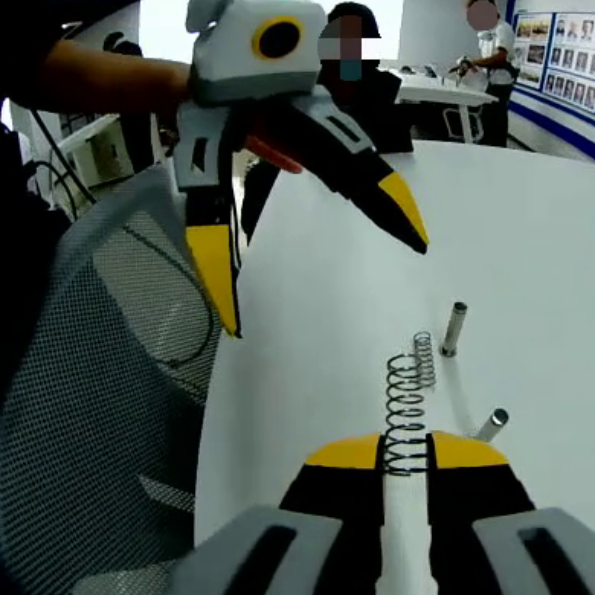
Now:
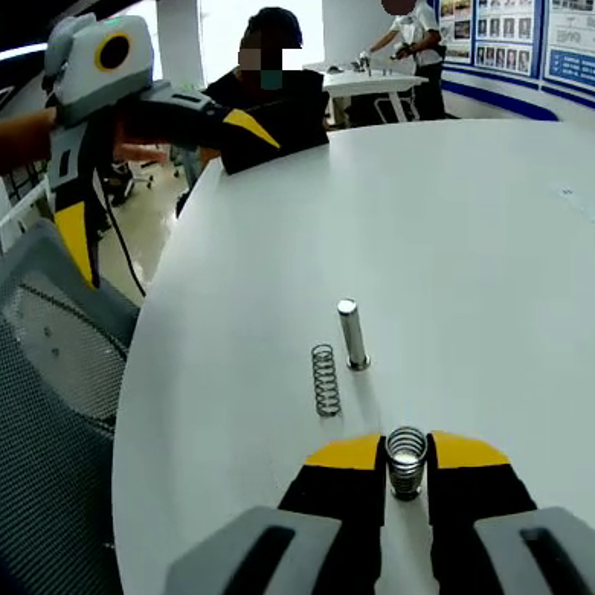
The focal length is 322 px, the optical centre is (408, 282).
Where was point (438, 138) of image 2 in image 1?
[510, 168]
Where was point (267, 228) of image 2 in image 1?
[363, 223]
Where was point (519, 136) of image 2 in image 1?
[580, 180]
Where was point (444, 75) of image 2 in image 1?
[513, 96]
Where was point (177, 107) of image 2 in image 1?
moved
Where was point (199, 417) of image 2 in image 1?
[305, 374]
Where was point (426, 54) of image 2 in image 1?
[499, 73]
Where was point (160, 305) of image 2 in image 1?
[256, 276]
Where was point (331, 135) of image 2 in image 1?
[415, 145]
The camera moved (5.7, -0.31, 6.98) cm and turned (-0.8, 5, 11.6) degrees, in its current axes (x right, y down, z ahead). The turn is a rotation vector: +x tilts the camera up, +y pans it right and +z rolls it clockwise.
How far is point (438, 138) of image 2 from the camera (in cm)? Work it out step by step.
Match in image 1: (510, 168)
Lens distortion: too large to triangulate
Estimated depth ~ 65.1 cm
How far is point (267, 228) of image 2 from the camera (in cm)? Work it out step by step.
Match in image 1: (363, 223)
Lens distortion: too large to triangulate
Estimated depth ~ 37.1 cm
